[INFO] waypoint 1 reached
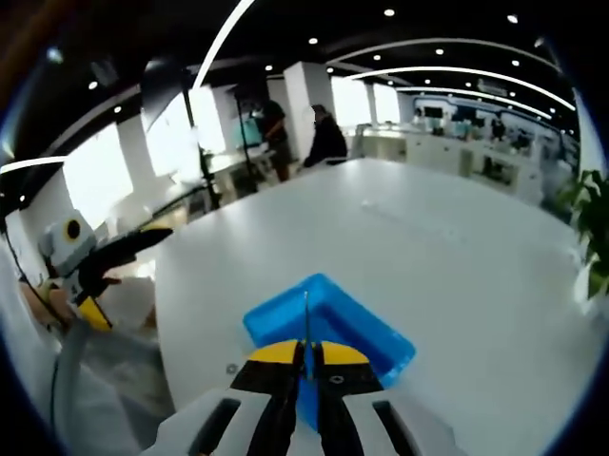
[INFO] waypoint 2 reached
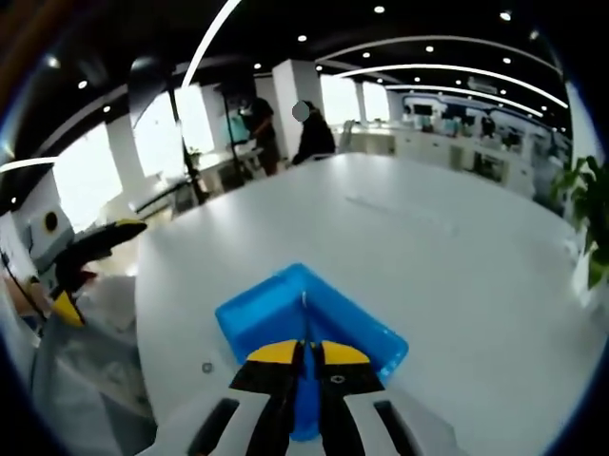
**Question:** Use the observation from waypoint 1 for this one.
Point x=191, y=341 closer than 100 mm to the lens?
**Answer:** no

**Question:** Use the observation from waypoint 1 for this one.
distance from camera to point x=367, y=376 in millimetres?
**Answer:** The depth is 64 mm.

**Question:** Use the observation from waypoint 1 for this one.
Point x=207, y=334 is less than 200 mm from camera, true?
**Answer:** no

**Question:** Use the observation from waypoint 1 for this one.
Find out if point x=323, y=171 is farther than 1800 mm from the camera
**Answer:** no

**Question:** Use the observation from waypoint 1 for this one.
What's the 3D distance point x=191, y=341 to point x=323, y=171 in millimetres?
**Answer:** Roughly 884 mm in a straight line.

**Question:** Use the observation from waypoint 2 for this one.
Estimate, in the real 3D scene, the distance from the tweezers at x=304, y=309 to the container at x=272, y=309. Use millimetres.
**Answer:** 42 mm

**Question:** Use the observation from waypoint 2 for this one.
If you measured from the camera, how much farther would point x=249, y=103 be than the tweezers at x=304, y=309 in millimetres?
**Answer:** Approximately 1256 mm.

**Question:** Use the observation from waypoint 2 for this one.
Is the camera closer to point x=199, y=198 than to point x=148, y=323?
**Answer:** no

